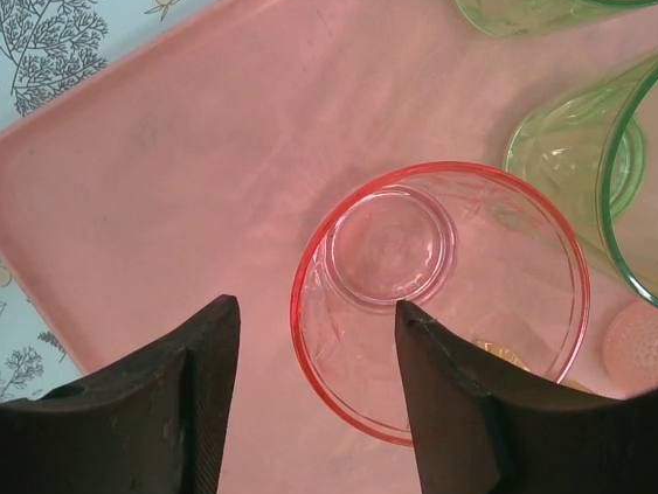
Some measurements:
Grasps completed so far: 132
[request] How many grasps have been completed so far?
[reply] 132 grasps
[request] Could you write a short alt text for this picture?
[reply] A black two-fingered gripper reaches over a red-rimmed clear glass on a pink tray, with green-tinted glasses nearby.
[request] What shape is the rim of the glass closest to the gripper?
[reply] Round
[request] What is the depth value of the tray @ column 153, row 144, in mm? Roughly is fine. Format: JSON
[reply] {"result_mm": 200}
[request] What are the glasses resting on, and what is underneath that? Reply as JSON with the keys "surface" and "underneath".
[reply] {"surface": "pink tray", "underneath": "pale blue covering with a plant print"}
